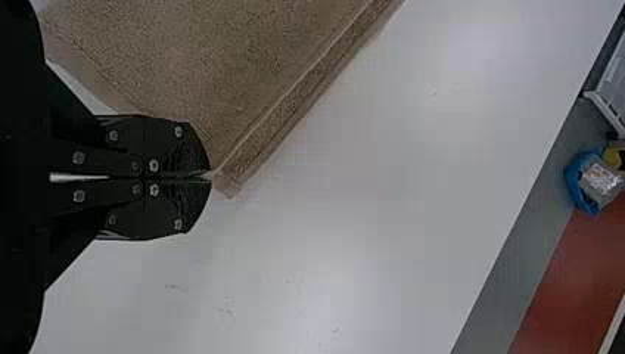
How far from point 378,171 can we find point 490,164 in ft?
0.49

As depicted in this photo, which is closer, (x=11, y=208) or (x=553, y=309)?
(x=11, y=208)

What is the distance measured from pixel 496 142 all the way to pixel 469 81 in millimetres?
79

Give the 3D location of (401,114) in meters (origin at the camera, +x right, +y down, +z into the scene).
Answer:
(0.083, -0.060, 0.314)

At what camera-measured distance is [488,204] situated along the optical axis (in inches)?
14.66

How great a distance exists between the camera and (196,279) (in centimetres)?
25.7

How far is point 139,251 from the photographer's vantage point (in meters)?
0.24

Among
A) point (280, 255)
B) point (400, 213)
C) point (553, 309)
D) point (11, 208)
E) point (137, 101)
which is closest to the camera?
point (11, 208)

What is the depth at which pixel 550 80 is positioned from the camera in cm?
39.0

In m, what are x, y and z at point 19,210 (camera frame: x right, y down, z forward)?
(-0.093, 0.011, 0.099)

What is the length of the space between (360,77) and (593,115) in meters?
2.07

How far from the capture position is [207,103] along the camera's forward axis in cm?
23.6

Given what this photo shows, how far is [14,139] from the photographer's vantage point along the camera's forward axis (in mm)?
99

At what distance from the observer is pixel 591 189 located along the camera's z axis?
1.64 m

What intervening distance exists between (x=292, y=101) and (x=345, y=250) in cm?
14.8

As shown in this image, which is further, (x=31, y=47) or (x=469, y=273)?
(x=469, y=273)

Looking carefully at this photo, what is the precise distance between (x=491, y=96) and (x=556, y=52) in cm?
12.0

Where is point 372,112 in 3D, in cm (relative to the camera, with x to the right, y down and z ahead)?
(5.2, -5.9, 30.2)

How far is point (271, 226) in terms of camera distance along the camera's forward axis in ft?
0.91

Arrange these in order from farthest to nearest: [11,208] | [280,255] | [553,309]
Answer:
[553,309] > [280,255] > [11,208]

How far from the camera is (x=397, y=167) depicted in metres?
0.32

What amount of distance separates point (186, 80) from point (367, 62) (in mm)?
159

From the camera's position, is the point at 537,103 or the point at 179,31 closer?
the point at 179,31
